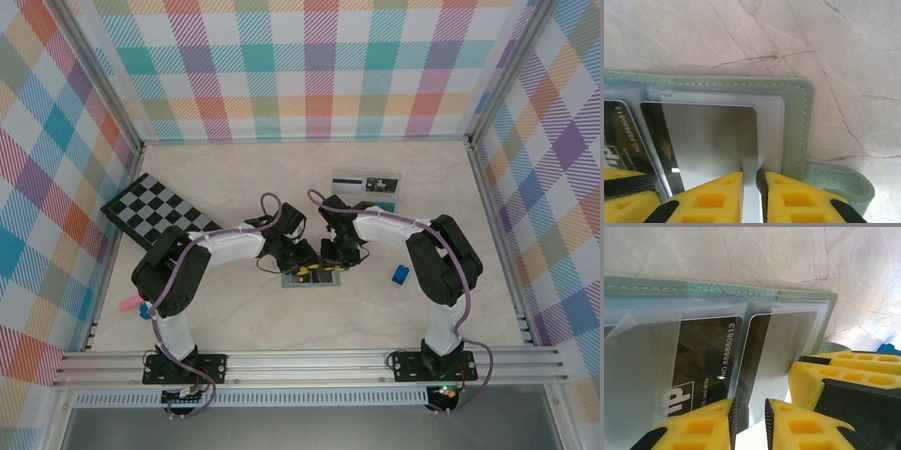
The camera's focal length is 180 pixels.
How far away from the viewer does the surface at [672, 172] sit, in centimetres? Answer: Around 10.0 cm.
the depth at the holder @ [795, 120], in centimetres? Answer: Maybe 7.5 cm.
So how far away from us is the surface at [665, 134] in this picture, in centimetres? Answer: It's about 8.9 cm away.
